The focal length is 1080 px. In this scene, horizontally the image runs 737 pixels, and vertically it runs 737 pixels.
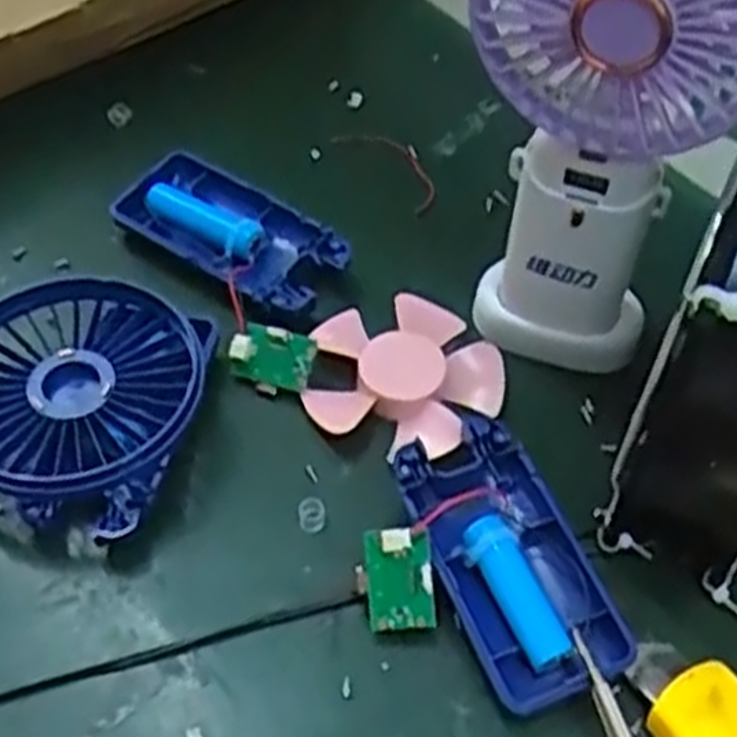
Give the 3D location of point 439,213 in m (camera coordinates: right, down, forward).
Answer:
(0.030, -0.066, 0.461)

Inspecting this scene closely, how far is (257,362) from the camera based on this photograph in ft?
1.283

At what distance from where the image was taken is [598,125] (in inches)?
12.83

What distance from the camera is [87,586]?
345 millimetres

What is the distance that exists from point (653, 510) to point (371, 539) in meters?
0.092

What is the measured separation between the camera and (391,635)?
334 mm

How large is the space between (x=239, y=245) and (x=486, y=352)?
10.6cm

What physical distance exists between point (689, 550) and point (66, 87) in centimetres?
33.4

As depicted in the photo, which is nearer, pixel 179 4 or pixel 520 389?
pixel 520 389

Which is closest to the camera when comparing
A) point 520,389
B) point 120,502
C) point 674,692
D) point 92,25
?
point 674,692

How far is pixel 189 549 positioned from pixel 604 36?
20.5cm

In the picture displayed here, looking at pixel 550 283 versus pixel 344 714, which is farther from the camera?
pixel 550 283

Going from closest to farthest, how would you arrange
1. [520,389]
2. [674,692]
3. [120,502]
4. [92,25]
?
[674,692], [120,502], [520,389], [92,25]

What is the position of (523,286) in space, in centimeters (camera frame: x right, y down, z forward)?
(5.6, -2.9, 38.8)

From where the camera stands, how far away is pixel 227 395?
0.396m

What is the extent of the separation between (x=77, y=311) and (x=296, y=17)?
0.692 ft

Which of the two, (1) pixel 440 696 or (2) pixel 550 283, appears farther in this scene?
(2) pixel 550 283

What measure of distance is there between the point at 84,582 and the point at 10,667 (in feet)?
0.116

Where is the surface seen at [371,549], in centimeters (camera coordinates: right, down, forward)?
(0.1, 5.6, 33.3)

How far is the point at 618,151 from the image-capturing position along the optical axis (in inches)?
12.98

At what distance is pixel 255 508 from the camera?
367mm

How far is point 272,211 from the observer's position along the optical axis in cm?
43.1

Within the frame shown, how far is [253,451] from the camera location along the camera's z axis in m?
0.383
